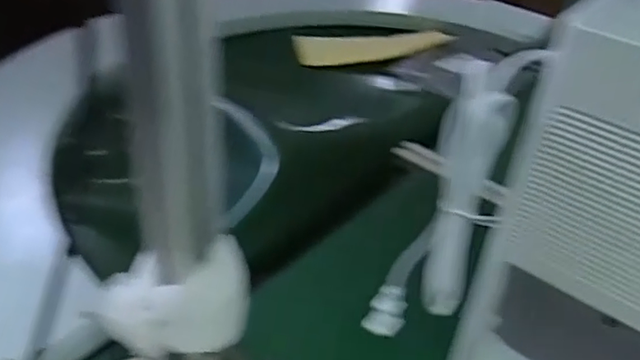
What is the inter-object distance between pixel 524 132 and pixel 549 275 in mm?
115

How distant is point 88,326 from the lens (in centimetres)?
51.9

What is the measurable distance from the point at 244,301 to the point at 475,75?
0.244 m

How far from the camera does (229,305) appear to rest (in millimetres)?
467

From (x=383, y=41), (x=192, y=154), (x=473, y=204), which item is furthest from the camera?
(x=383, y=41)

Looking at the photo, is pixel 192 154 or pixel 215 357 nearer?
pixel 192 154

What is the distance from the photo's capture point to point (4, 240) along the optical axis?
66.5 centimetres

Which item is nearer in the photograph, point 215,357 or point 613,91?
point 613,91

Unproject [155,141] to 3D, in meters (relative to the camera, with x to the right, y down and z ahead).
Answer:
(-0.102, -0.024, 0.374)

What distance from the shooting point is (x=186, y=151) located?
1.246 feet

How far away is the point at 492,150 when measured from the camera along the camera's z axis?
1.334 ft

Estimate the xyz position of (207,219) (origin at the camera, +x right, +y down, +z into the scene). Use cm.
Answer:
(-7.9, 2.8, 42.2)

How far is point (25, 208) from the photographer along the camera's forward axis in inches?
27.75

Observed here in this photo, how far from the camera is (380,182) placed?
2.819 feet

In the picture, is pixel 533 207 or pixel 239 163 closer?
pixel 533 207

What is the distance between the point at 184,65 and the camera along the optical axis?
1.127 ft

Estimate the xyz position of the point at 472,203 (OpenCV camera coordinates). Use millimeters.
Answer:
(108, 17, 425)

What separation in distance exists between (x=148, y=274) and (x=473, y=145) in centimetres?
25.2

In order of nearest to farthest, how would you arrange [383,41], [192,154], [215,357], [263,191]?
[192,154], [215,357], [263,191], [383,41]

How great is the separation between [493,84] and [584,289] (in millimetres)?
166

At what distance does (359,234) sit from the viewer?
817mm

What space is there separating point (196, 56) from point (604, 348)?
1.431 feet

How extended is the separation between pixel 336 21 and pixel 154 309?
0.857m
